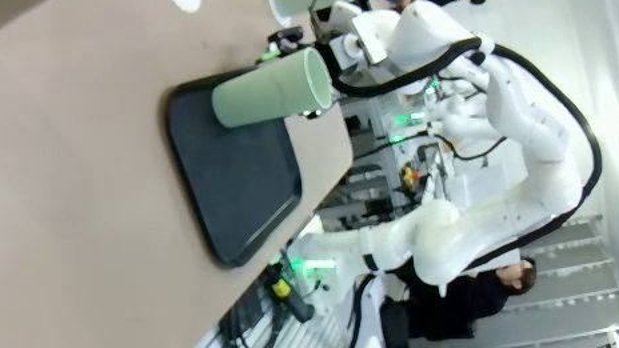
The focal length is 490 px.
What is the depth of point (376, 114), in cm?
254.4
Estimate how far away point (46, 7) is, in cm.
44.3
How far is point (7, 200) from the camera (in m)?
0.387
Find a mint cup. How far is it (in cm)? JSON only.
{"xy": [287, 87], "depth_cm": 62.8}
